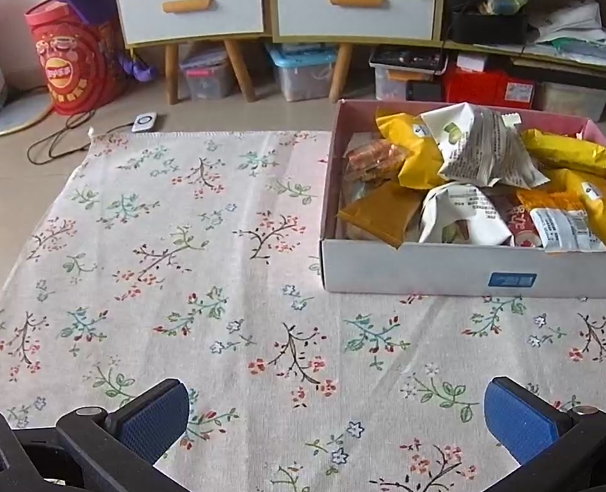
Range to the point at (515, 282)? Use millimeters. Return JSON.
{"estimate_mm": 283}
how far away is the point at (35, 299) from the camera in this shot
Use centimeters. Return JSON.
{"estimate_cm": 32.4}
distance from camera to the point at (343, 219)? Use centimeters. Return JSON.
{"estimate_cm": 28.4}
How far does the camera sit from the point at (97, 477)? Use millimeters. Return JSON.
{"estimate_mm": 72}
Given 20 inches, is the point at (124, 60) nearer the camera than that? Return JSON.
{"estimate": false}
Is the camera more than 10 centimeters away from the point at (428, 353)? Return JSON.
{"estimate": true}
